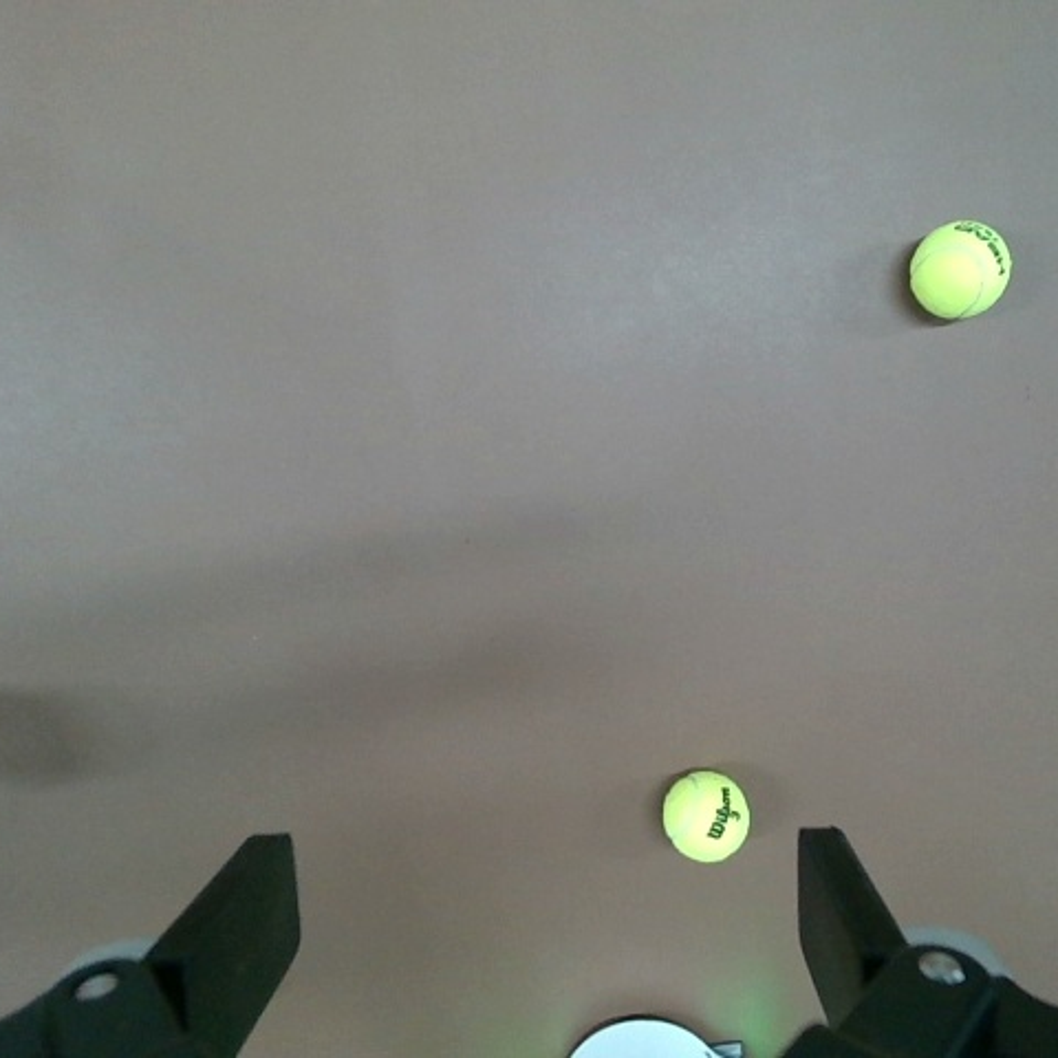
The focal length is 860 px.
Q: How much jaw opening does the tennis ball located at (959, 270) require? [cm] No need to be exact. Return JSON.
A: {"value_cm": 7}
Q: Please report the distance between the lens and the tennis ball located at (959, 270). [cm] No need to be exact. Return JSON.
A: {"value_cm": 59}
